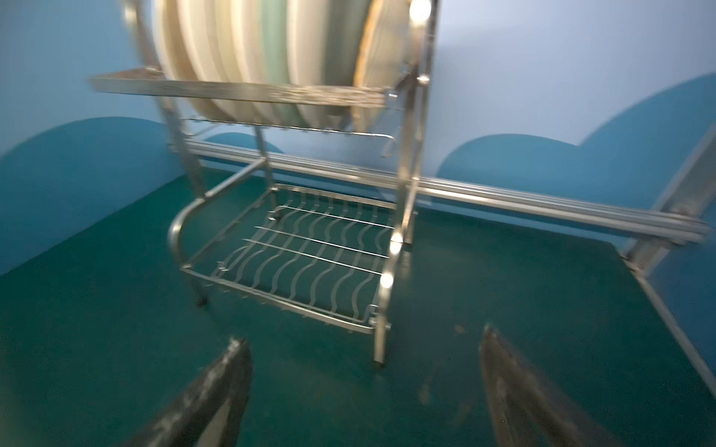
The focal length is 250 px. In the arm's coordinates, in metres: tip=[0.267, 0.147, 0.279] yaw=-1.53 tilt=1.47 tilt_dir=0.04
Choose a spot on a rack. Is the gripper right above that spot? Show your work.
Rack: at (393, 248)
Where the gripper would land: below the picture
Error right in the picture ≈ 0.038 m
Error up in the picture ≈ 0.179 m
Picture right, in the arm's axes = (cos(yaw), sin(yaw)) = (cos(-1.53), sin(-1.53)) = (0.041, -0.999)
Picture up, in the arm's axes = (-sin(yaw), cos(yaw)) = (0.999, 0.041)
Move = error right × picture right + error up × picture up = 0.038 × (0.041, -0.999) + 0.179 × (0.999, 0.041) = (0.180, -0.031) m
Target = tip + move = (0.267, 0.147) + (0.180, -0.031) = (0.447, 0.116) m
Length of the move = √(0.180² + (-0.031)²) = 0.183 m
Lined up (within 0.02 m)? 0.183 ≥ 0.02, so no
